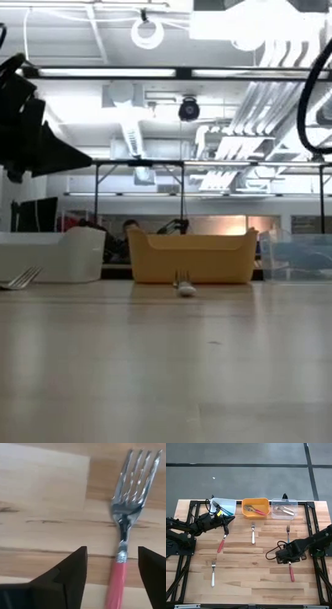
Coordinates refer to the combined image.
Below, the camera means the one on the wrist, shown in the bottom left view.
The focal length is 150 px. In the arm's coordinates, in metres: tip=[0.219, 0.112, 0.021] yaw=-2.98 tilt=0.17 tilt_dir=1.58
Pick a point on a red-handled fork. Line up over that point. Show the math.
Red-handled fork: at (124, 535)
Going straight down, the gripper lands at: (112, 529)
Offset right in the image: about 0.010 m
Offset up in the image: about -0.006 m
Image right, in the arm's axes = (cos(yaw), sin(yaw)) = (cos(-2.98), sin(-2.98)) = (-0.987, -0.161)
Image up, in the arm's axes = (-sin(yaw), cos(yaw)) = (0.161, -0.987)
Move = offset right * image right + offset up * image up = 0.010 * (-0.987, -0.161) + (-0.006) * (0.161, -0.987) = (-0.011, 0.004) m
Target = tip + move = (0.219, 0.112) + (-0.011, 0.004) = (0.208, 0.116) m
Length of the move = sqrt((-0.011)^2 + 0.004^2) = 0.012 m
Lined up already (within 0.02 m)? 0.012 < 0.02, so yes
